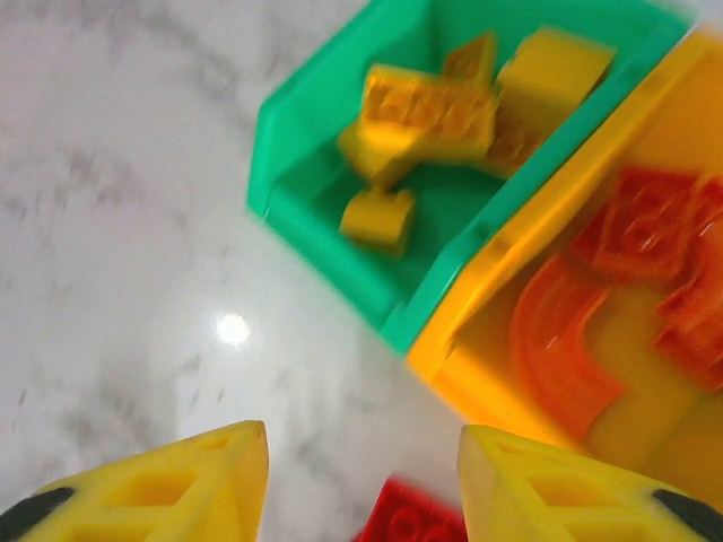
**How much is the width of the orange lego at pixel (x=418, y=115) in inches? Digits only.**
1.5

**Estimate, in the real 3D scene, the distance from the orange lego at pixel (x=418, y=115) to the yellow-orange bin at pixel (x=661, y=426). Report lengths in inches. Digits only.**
7.3

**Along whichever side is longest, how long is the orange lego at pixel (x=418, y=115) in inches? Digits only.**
2.5

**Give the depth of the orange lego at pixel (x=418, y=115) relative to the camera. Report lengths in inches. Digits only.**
8.4

